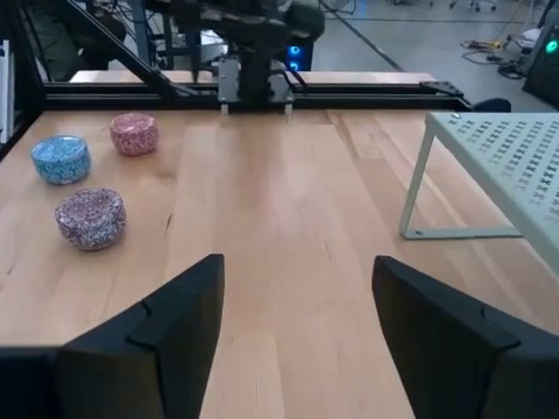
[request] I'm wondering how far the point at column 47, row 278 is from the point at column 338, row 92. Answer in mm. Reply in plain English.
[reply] Looks like 557 millimetres.
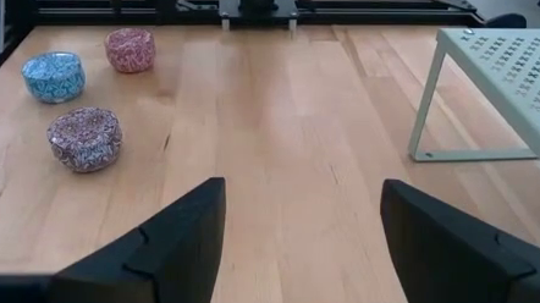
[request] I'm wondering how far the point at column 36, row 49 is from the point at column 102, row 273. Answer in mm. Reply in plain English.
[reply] Looks like 601 millimetres.
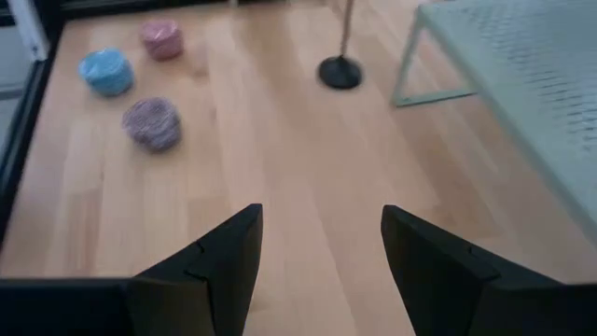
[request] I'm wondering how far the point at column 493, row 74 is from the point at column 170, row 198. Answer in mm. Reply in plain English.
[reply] Looks like 349 millimetres.
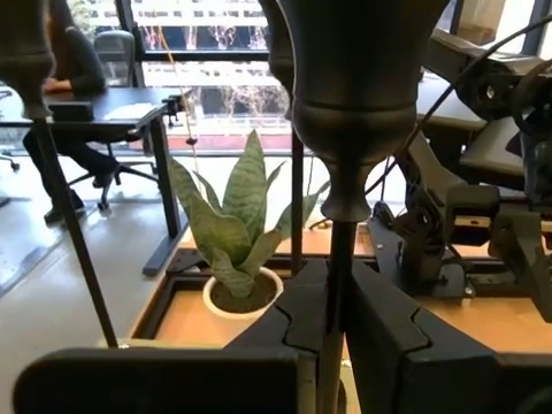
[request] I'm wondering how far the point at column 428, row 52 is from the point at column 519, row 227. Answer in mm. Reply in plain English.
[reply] Looks like 250 millimetres.
